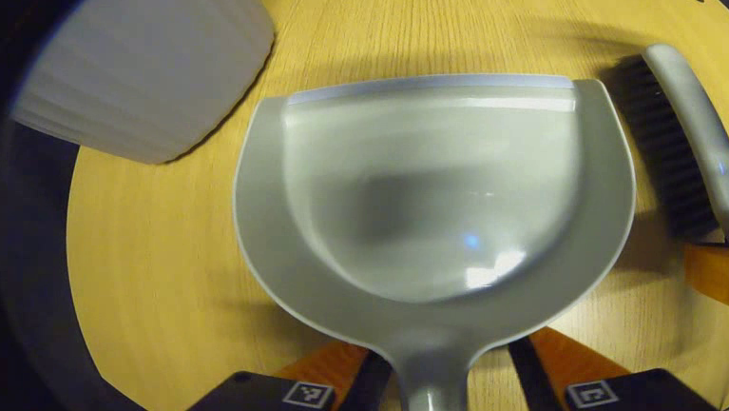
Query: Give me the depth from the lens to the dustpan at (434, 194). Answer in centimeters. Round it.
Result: 14 cm
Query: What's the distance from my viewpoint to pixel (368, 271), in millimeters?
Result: 142 mm
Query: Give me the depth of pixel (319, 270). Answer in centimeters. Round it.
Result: 14 cm
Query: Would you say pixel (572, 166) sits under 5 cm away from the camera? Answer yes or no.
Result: no
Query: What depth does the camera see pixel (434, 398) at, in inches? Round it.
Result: 3 in
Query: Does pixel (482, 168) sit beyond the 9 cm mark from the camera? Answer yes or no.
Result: yes
